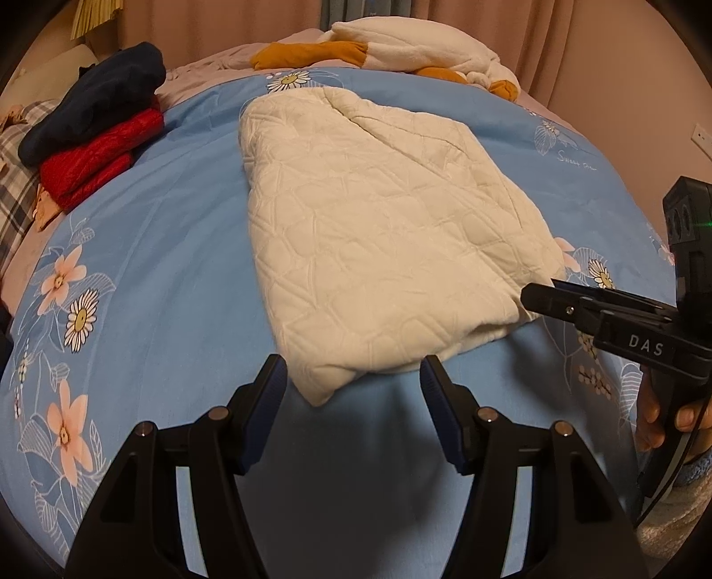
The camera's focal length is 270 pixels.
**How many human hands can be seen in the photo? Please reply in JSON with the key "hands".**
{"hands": 1}

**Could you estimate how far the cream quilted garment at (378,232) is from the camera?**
The cream quilted garment at (378,232) sits about 14.7 centimeters away.

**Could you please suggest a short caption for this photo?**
Gripper reaching towards quilted fabric

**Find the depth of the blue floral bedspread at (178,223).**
The camera is 23.8 centimeters from the blue floral bedspread at (178,223).

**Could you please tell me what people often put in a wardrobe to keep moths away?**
Cedar blocks or lavender sachets

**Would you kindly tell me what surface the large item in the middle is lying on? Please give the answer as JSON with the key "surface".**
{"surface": "bed with a blue floral cover"}

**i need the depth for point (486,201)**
18.0 centimeters from the camera.

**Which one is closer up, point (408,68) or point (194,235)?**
It looks like point (194,235) is nearer.

